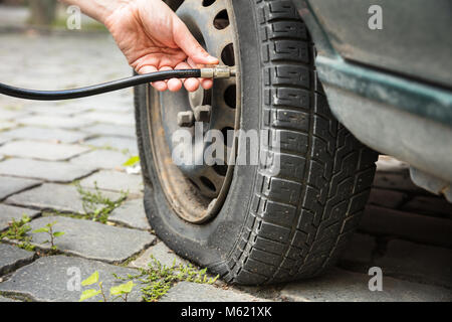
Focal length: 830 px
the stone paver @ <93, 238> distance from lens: 125.0 cm
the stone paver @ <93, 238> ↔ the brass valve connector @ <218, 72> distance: 33.0 cm
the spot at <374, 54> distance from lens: 85.7 cm
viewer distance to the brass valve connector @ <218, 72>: 111.7 cm
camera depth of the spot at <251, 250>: 107.0 cm
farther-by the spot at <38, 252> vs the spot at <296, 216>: 16.0 cm
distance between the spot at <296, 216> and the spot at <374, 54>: 26.3 cm
